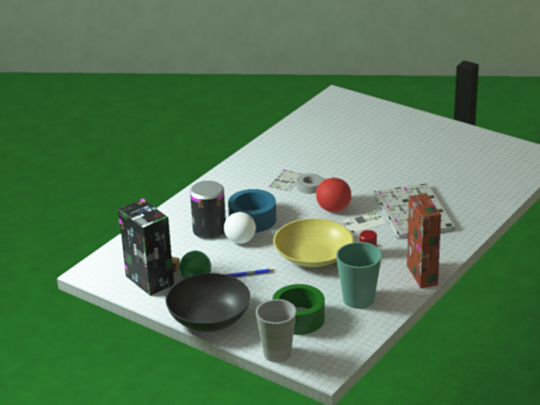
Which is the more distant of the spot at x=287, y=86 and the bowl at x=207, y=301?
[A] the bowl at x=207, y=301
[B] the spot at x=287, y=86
[B] the spot at x=287, y=86
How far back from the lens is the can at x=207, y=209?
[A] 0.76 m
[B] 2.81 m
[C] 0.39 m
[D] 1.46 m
[B] 2.81 m
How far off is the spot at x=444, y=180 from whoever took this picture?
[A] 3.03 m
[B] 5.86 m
[A] 3.03 m
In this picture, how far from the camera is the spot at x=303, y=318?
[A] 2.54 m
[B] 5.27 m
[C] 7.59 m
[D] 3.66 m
[A] 2.54 m
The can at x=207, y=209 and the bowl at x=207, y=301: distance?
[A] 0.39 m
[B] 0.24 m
[B] 0.24 m
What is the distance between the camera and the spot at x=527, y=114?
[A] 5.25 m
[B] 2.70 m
[A] 5.25 m
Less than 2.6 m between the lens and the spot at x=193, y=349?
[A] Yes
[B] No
[B] No
